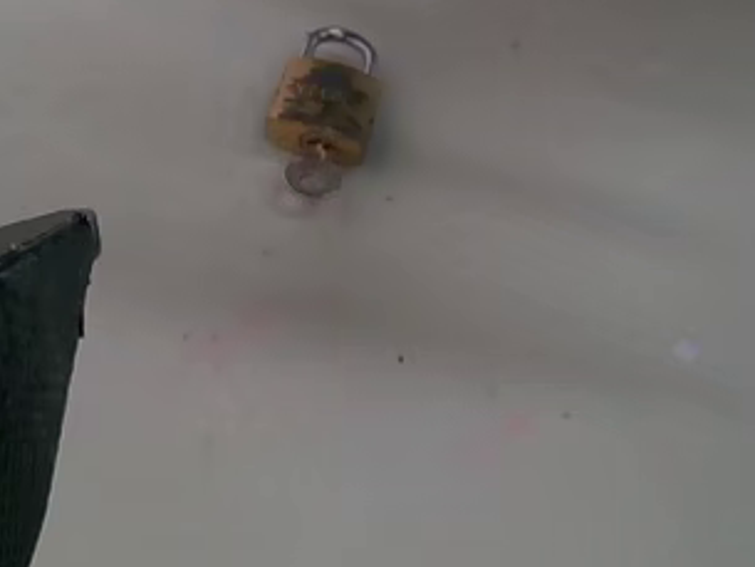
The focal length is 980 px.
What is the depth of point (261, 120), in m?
0.217
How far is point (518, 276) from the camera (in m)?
0.200
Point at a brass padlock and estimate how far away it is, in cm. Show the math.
Location: (323, 110)
Endpoints: (276, 95), (373, 128)
Size in pixels = sqrt((373 - 276)^2 + (128 - 95)^2) = 102 px
Physical size ≈ 2.2 cm
Depth = focal length * physical size / size in pixels = 980 * 2.2 / 102 = 21.1 cm
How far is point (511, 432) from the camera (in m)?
0.175
